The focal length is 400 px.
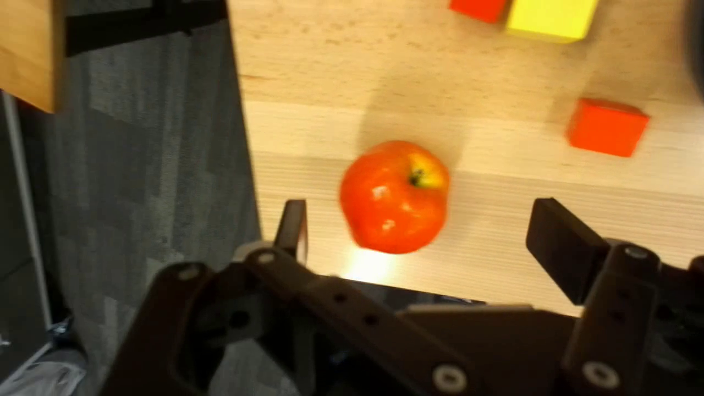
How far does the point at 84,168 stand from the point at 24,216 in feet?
0.93

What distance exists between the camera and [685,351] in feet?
0.36

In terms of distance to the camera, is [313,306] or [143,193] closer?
[313,306]

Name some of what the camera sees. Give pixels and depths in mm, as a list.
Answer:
- round red-orange apple (395, 198): 253 mm

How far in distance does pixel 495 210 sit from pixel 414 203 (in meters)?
0.09

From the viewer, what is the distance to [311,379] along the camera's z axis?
3.85 inches

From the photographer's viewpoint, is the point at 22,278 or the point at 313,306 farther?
the point at 22,278

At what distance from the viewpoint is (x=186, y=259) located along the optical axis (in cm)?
170.5

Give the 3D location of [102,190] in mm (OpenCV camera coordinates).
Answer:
(-1010, -39, 1626)

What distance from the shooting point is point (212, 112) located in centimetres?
133.0

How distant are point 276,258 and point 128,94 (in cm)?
151.4

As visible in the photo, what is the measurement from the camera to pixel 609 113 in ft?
0.81

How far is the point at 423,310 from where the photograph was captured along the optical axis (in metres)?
0.09

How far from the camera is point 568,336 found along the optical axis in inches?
3.14

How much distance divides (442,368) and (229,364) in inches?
85.61

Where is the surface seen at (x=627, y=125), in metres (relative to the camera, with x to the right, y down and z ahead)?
(0.167, -0.046, 0.246)

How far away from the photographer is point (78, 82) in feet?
4.61

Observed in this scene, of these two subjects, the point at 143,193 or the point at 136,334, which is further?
the point at 143,193
